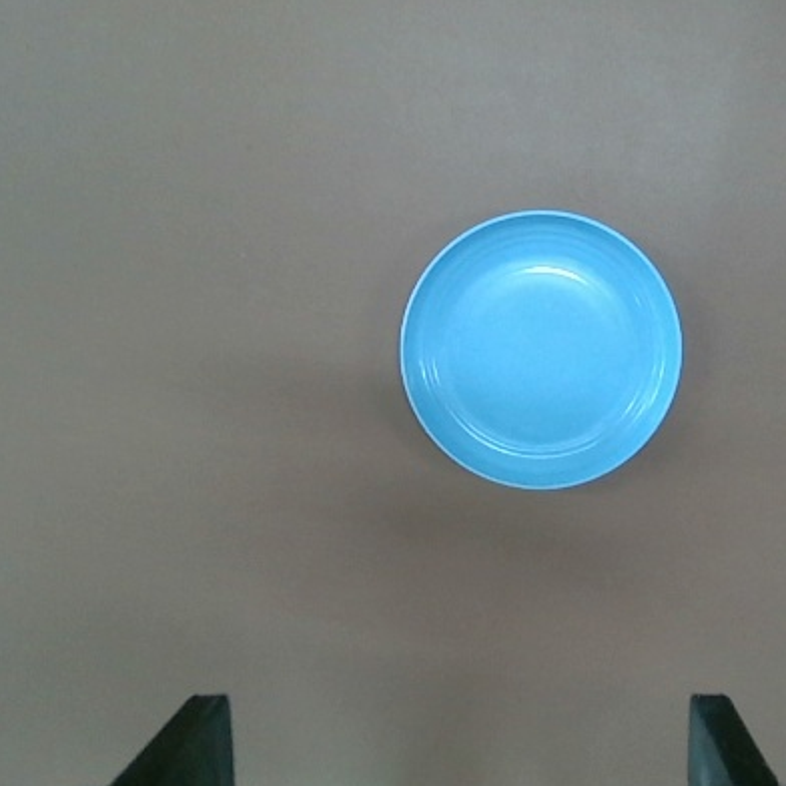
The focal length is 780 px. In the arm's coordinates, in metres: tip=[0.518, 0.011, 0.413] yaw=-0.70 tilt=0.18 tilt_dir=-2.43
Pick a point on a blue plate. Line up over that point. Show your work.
Blue plate: pixel (542, 343)
Spot straight below the gripper: (513, 352)
Offset right in the picture ≈ 0.021 m
Offset up in the picture ≈ 0.006 m
Picture right, in the arm's axes = (cos(yaw), sin(yaw)) = (cos(-0.70), sin(-0.70)) = (0.765, -0.644)
Picture up, in the arm's axes = (-sin(yaw), cos(yaw)) = (0.644, 0.765)
Move = offset right · picture right + offset up · picture up = 0.021 · (0.765, -0.644) + 0.006 · (0.644, 0.765) = (0.020, -0.009) m
Target = tip + move = (0.518, 0.011) + (0.020, -0.009) = (0.538, 0.002) m
Distance to move = √(0.020² + (-0.009)²) = 0.022 m
Lined up before the move (within 0.02 m)? 0.022 ≥ 0.02, so no
